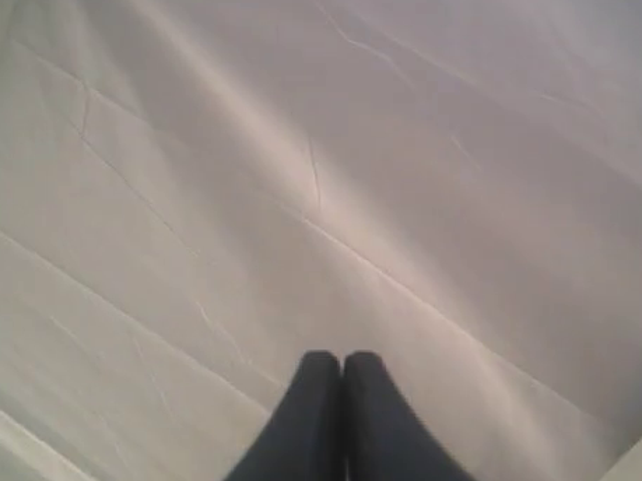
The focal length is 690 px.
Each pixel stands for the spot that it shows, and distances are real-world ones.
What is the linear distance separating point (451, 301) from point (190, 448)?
0.358 metres

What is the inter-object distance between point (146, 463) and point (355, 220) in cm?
39.7

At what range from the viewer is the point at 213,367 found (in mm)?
814

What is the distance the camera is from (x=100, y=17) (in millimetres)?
787

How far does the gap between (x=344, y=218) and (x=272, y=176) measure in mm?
94

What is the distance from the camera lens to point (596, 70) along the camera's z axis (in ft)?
2.206

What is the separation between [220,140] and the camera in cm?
77.2

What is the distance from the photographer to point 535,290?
2.374ft

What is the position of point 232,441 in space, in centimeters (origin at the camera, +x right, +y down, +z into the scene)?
(-10.3, 23.5, 82.1)

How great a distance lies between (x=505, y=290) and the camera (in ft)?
2.396

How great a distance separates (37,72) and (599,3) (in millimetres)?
625

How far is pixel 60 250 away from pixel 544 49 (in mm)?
595

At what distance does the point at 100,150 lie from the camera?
0.809m

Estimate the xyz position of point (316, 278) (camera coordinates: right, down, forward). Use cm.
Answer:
(-0.5, 4.3, 77.3)

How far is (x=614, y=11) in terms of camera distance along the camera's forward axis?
66.0 cm

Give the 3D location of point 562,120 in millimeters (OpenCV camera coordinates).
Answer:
(242, -120, 687)

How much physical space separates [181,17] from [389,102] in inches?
9.99

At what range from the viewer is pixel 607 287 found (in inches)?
28.06
